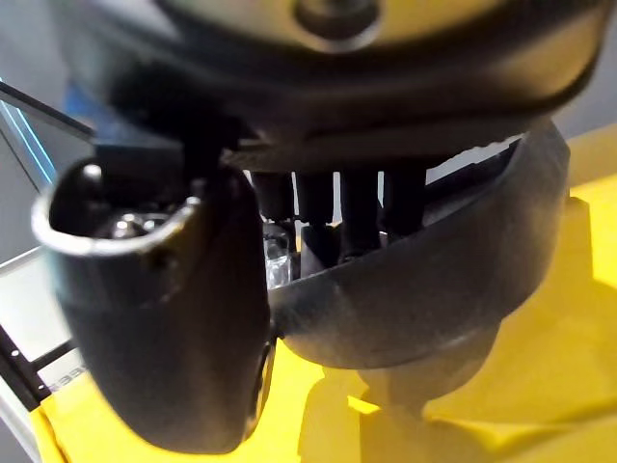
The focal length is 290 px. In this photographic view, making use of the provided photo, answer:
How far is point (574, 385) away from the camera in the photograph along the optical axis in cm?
13.3

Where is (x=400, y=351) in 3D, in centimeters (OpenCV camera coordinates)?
(2.6, 3.4, 8.7)

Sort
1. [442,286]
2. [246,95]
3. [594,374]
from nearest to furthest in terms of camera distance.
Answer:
[246,95]
[442,286]
[594,374]

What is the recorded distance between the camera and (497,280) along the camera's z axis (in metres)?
0.081

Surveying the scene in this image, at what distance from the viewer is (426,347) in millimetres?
86

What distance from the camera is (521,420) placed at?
136mm

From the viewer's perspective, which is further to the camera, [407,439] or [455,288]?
[407,439]

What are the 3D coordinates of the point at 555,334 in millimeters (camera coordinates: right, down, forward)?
(129, 51, 155)

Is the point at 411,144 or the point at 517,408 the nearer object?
the point at 411,144

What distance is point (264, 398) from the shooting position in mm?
88

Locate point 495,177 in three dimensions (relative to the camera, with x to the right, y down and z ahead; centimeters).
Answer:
(5.6, -1.8, 9.0)

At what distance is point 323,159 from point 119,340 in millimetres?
56

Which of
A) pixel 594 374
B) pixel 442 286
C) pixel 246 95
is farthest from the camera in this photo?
pixel 594 374

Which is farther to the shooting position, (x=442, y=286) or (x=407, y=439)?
(x=407, y=439)

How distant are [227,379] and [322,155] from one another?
0.055m

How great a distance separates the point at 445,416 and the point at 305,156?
0.150 m

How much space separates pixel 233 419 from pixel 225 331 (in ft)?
0.086

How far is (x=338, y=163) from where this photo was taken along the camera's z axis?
7.0cm

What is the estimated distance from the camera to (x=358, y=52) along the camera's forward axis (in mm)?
48

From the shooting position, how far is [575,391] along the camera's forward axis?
13.1cm

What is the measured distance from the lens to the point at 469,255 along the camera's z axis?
0.078 metres

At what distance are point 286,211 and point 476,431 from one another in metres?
0.136

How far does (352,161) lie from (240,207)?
1.13 inches
